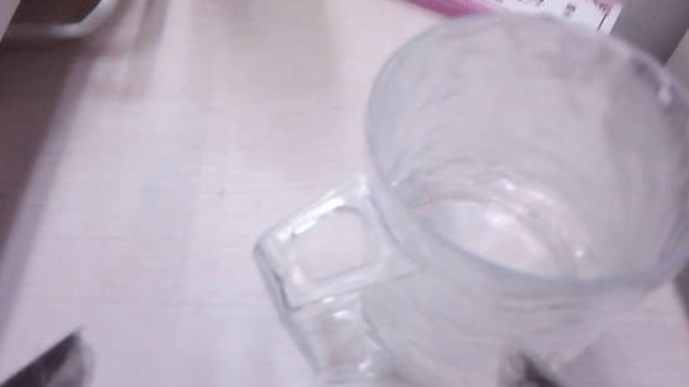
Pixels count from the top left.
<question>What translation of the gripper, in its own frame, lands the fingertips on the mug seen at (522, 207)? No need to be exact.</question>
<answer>right: 73 millimetres, then down: 45 millimetres, then forward: 105 millimetres</answer>
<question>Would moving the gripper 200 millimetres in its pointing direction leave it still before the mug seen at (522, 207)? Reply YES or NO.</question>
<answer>NO</answer>
